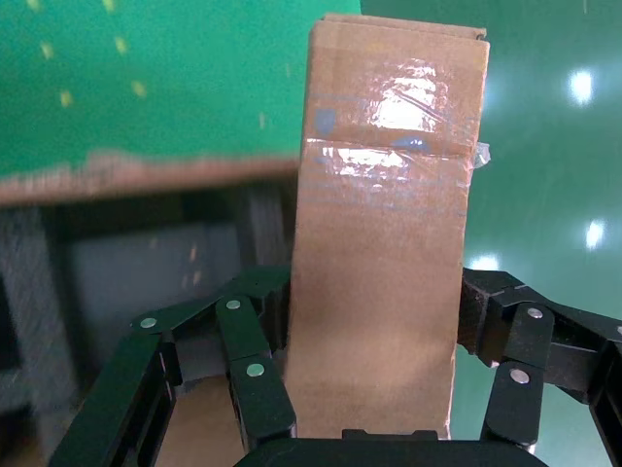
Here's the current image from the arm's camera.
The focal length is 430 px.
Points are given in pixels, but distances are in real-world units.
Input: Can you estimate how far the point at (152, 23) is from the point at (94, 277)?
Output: 32.2 cm.
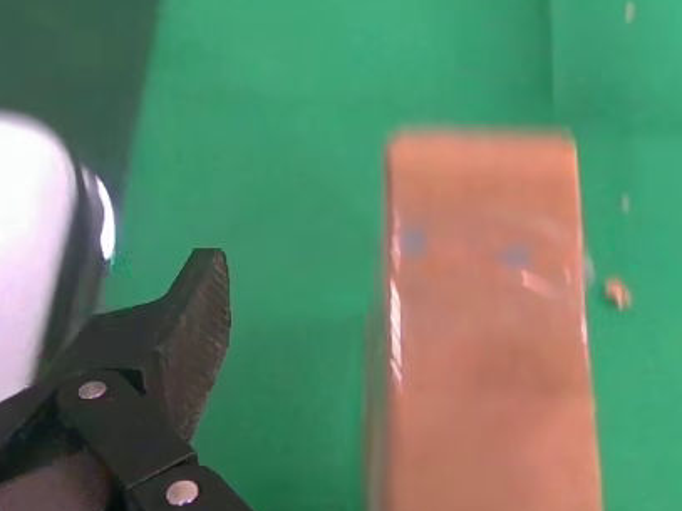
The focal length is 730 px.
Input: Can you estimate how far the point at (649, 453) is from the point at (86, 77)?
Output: 43.6 cm.
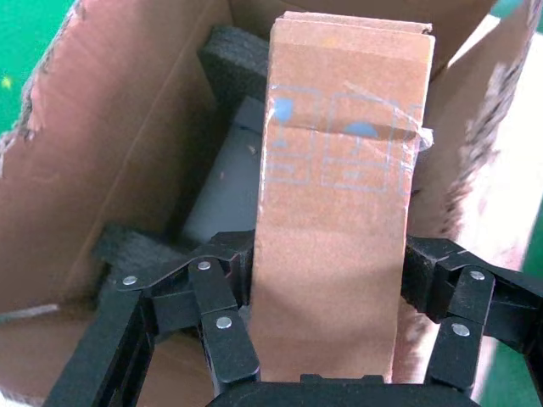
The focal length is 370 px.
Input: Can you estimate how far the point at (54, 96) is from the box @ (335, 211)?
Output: 24.8 cm.
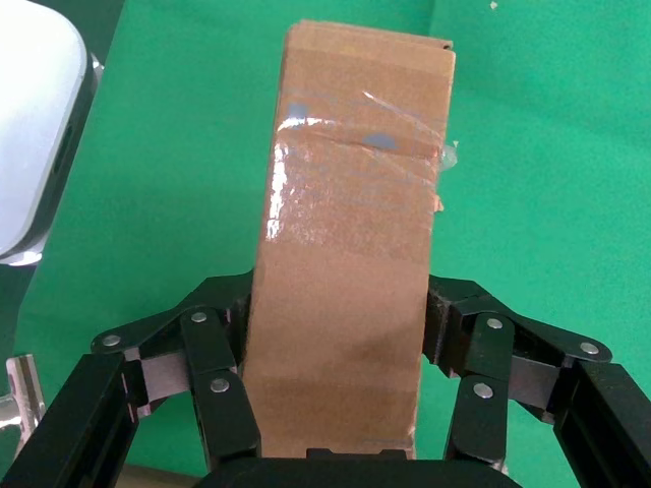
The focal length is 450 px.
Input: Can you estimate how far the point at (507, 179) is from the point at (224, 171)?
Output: 25.2 cm.
